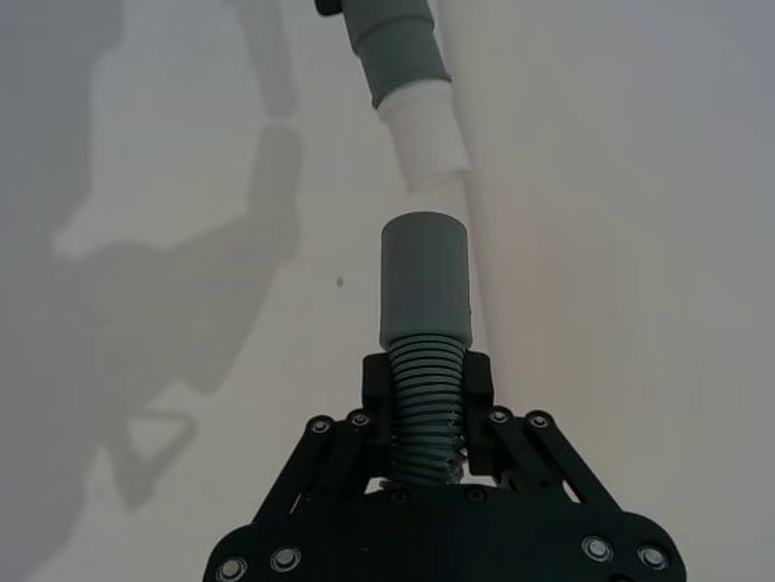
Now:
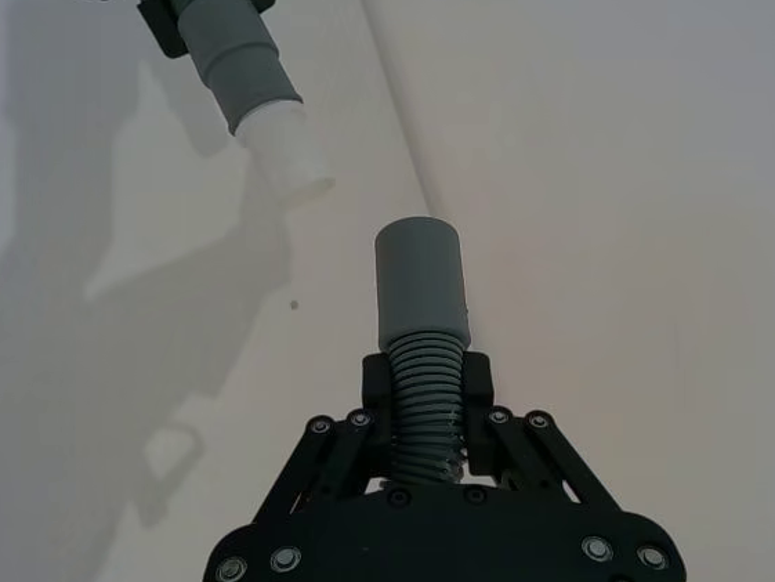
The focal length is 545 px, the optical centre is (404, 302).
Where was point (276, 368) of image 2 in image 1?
[329, 344]
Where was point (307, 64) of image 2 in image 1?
hidden
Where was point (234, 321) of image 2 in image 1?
[296, 291]
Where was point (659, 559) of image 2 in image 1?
on the gripper
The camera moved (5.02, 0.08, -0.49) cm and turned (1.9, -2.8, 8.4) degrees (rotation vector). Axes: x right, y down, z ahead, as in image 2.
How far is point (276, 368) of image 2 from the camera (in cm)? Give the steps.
Match in image 1: (329, 344)
Lens distortion: small
With the camera's turn undone = (329, 344) rotated by (-1.9, 2.8, -8.4) degrees = (364, 370)
Shift in x = 364 - 276 = 88 px
Pixels from centre = 364 - 404 = -40 px
Depth = (focal length * move right - pixels from centre * move ahead) / shift = (545 * 5.02 - (-40) * (-0.49)) / 88 = (2735.9 - 19.6) / 88 = 2716.3 / 88 = 30.9 cm
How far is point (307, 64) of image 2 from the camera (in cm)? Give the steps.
Match in image 1: hidden, so can't triangulate
Estimated depth ≈ 33.8 cm
